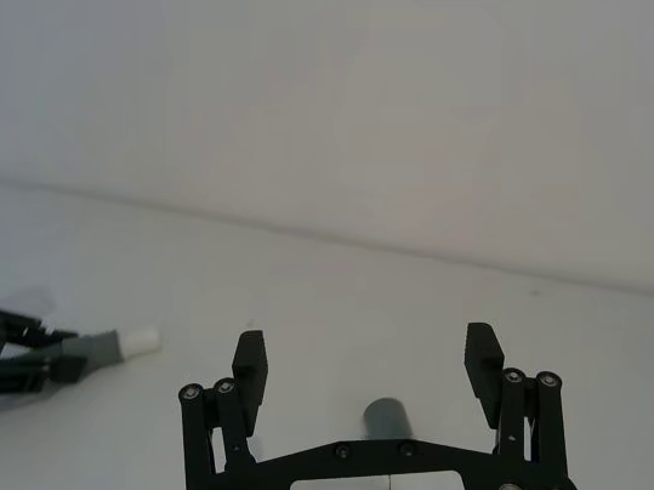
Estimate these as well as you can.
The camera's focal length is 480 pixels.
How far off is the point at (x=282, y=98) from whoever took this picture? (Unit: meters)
0.502 m
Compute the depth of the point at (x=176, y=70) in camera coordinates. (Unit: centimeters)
51.7 cm
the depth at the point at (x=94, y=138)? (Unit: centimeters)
59.4 cm
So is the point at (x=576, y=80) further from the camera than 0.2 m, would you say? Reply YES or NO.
YES
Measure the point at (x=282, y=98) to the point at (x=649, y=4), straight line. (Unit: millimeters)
335 mm
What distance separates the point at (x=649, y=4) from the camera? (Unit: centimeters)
35.9 cm
